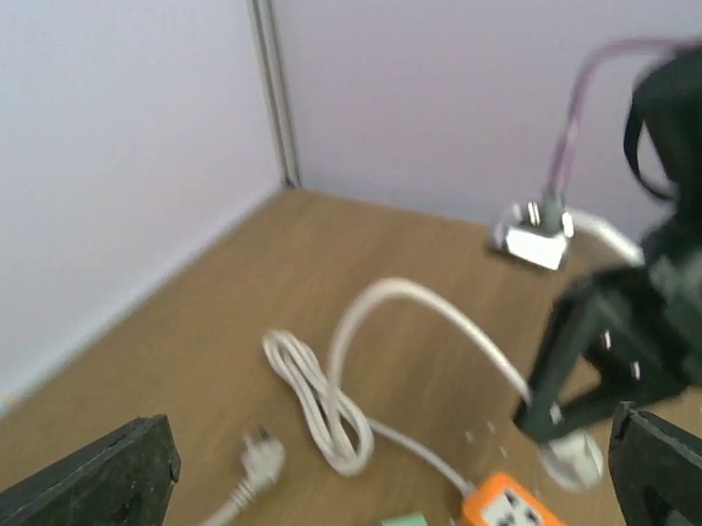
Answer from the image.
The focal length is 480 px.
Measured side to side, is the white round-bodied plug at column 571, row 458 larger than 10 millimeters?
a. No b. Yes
b
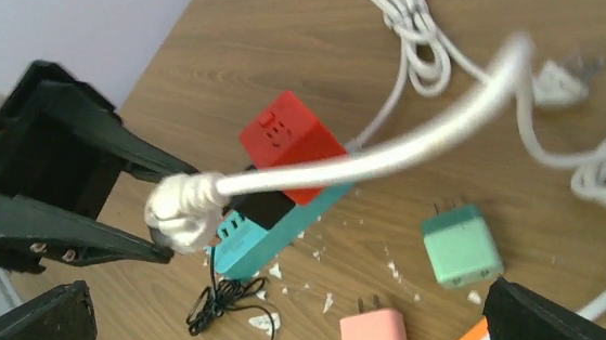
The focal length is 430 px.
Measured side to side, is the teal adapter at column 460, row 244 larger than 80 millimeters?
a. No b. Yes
a
